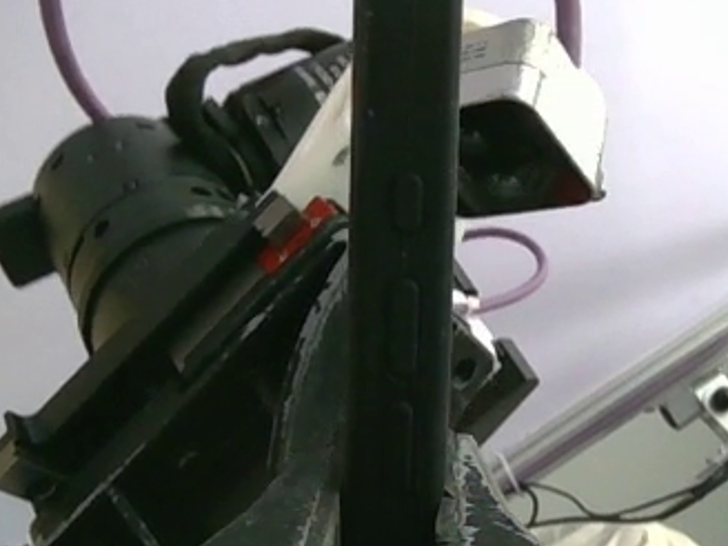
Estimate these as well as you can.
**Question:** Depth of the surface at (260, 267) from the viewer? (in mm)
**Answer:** roughly 213 mm

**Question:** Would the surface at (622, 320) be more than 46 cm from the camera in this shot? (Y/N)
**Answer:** Y

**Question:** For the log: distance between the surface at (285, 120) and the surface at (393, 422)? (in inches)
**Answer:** roughly 7.7 in

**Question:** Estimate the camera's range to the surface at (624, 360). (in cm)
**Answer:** roughly 90.5 cm

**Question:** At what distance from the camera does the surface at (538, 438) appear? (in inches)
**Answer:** roughly 34.8 in

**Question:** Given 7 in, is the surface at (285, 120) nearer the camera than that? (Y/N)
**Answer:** N

